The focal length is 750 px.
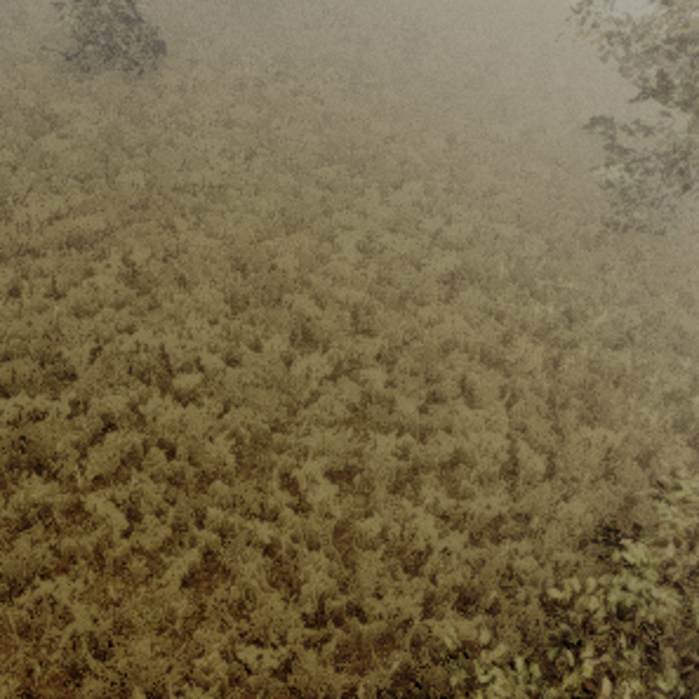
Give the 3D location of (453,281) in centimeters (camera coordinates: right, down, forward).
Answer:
(202, -143, 1490)

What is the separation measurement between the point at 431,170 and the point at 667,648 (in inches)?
488

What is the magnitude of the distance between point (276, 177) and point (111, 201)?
3.67 m

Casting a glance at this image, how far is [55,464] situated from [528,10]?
3101 cm

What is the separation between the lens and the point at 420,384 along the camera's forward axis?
474 inches

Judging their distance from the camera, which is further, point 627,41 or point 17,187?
point 17,187

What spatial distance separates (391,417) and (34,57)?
1460 centimetres

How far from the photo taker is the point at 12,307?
11313 mm

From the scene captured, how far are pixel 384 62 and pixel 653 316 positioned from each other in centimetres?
1299

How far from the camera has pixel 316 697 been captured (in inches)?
335

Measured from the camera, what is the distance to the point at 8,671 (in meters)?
7.97

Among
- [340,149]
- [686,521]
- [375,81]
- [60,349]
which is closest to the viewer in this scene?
[686,521]

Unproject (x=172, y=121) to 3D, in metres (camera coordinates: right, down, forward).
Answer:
(-4.33, -5.62, 17.56)

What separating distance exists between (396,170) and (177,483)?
10044 millimetres

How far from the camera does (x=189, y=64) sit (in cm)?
1973

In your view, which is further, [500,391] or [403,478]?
[500,391]

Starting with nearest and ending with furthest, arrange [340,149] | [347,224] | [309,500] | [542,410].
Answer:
[309,500], [542,410], [347,224], [340,149]

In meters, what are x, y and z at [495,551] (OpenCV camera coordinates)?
(1.75, 2.35, 9.89)

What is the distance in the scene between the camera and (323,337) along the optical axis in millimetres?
12488

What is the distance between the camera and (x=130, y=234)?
1343cm

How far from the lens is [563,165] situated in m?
20.2

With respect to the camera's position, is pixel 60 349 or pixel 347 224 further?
pixel 347 224

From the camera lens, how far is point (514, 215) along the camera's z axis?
17.1 m
